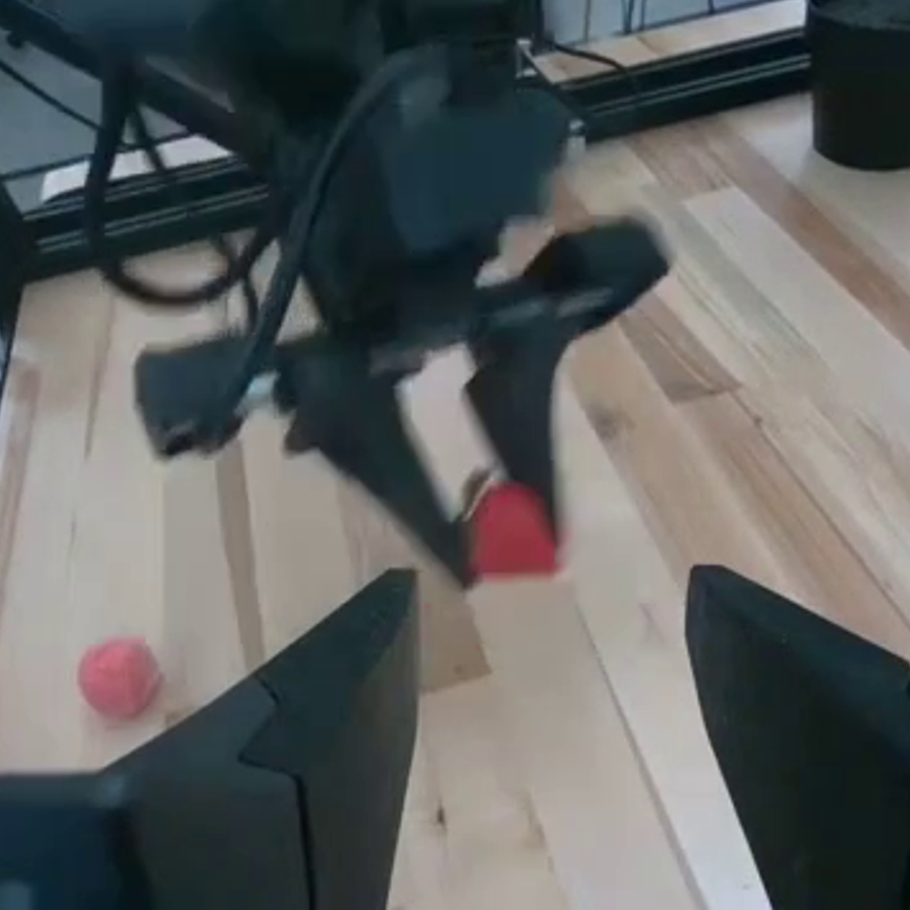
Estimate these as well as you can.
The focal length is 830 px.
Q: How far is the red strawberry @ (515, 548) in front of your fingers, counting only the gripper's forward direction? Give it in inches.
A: Around 5.2 inches.
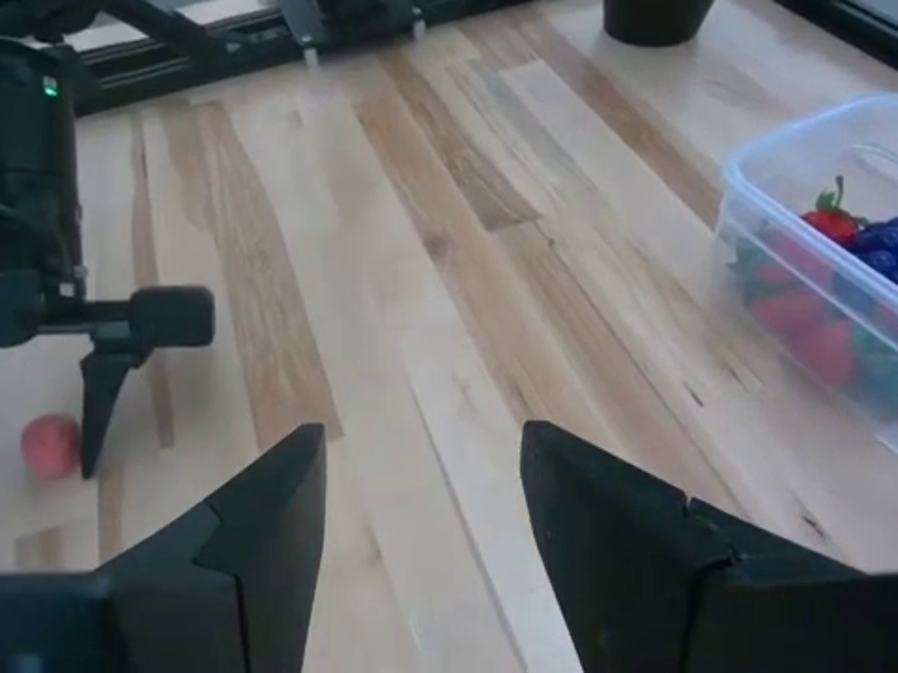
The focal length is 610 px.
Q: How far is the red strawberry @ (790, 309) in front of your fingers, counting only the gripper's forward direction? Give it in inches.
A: Around 7.7 inches.
